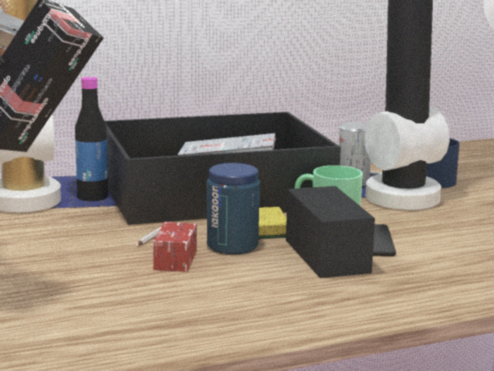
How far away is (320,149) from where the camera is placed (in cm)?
182.0

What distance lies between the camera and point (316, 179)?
69.46 inches

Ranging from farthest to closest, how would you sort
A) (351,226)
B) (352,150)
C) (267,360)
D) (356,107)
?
(356,107), (352,150), (351,226), (267,360)

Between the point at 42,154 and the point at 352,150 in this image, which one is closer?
the point at 42,154

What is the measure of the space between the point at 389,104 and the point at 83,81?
0.571 metres

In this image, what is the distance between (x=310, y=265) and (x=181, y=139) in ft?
1.884

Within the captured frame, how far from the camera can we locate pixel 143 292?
147.0 centimetres

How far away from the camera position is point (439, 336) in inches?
54.61

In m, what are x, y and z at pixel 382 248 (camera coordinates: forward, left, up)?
(1.643, -0.225, -0.105)

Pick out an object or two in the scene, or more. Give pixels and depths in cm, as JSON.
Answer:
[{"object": "sponge", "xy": [272, 223], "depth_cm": 169.8}, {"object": "box", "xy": [329, 231], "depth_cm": 151.6}]

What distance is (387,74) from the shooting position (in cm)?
184.7

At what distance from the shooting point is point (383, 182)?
6.250ft

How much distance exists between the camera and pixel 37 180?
182.7cm

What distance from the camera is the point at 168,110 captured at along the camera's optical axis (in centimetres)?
243.3

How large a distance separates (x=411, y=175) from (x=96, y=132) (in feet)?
1.965

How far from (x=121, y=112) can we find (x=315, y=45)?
1.752ft

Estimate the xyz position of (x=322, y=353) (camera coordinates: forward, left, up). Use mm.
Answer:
(1317, -100, -224)

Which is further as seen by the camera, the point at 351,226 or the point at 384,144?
the point at 384,144
